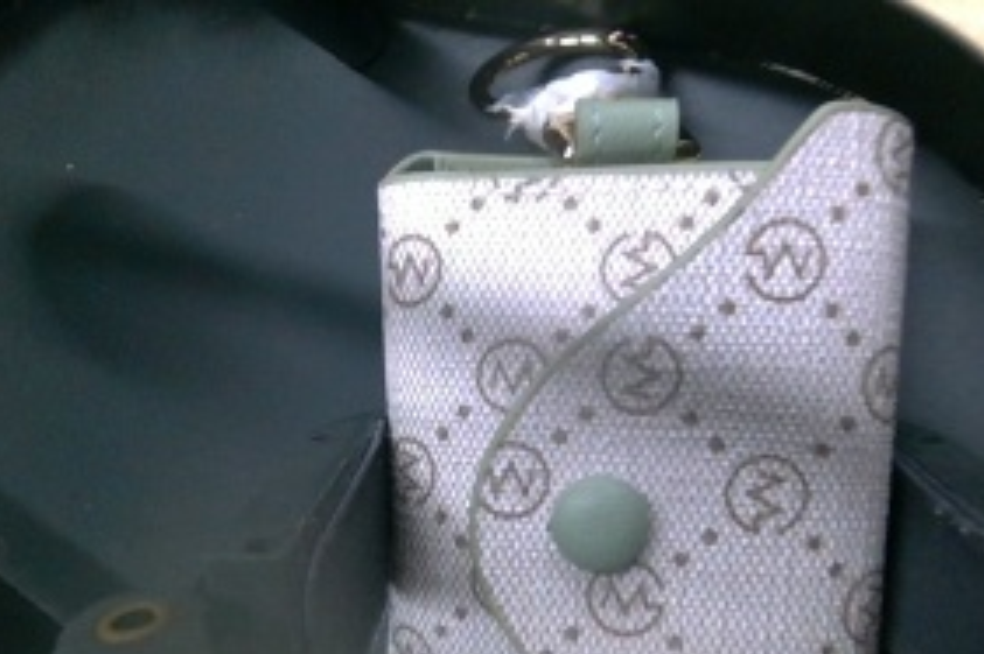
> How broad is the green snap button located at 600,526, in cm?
1.0cm.
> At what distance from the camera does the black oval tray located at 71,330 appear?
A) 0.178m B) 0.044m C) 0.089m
A) 0.178m
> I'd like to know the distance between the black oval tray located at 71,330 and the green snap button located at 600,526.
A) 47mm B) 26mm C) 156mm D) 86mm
C) 156mm
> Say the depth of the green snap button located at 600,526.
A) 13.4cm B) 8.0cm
B) 8.0cm
